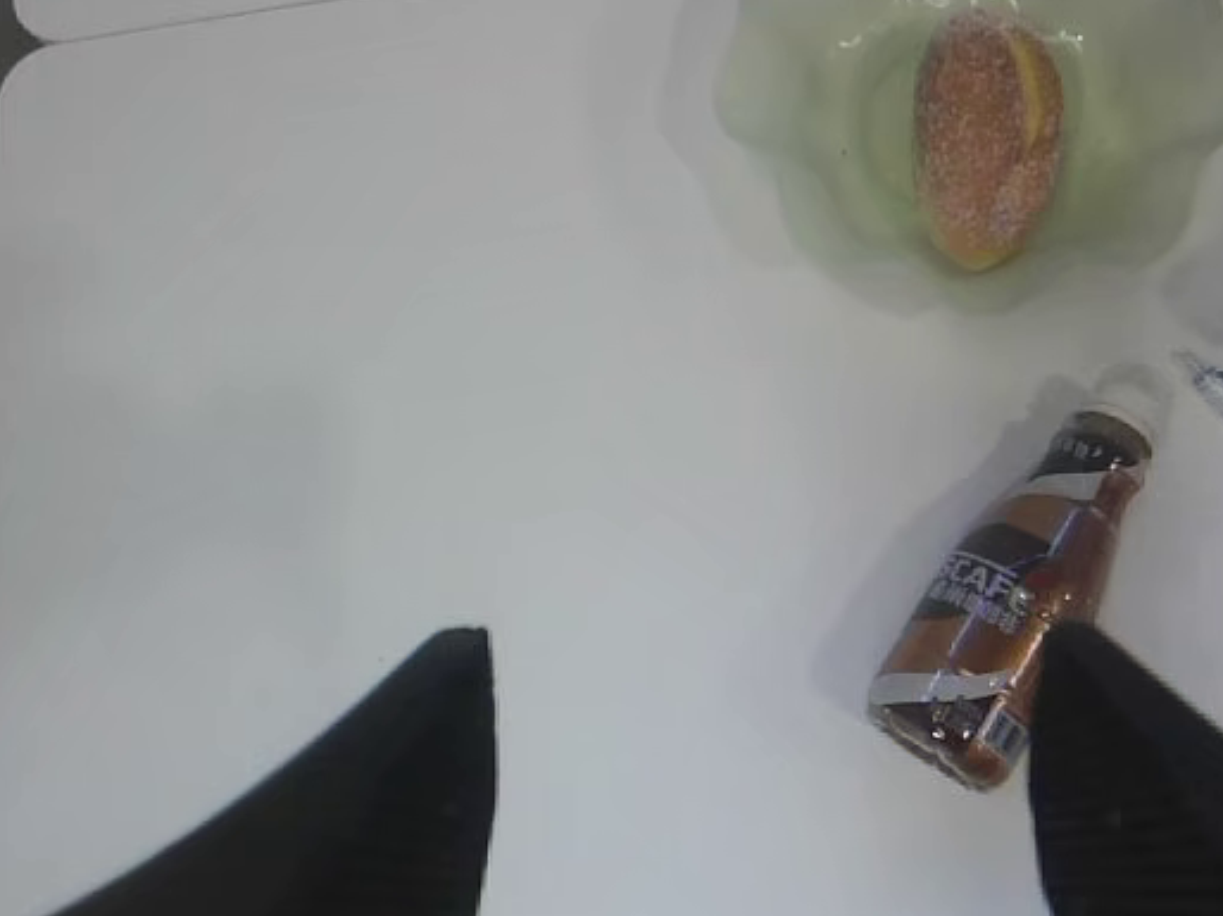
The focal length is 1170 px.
Is the sugar-dusted bun near [991, 84]'s width bigger than 1 inch?

yep

What would a ruler say the sugar-dusted bun near [991, 84] is, lengthwise?

4.2 inches.

What distance separates the sugar-dusted bun near [991, 84] from the camera?

It's roughly 18.7 inches from the lens.

